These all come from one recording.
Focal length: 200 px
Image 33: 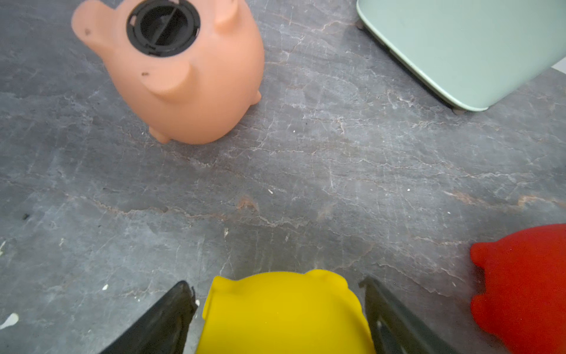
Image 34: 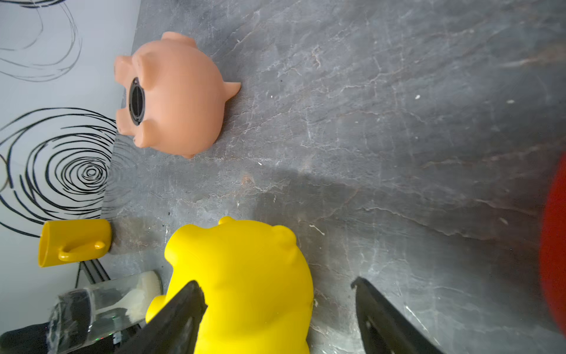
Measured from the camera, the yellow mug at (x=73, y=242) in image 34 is 38.2 cm away.
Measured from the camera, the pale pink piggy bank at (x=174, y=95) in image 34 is 18.5 cm away.
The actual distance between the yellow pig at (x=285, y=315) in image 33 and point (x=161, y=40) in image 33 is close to 15.6 cm.
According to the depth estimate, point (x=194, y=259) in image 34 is 12.1 cm from the camera.
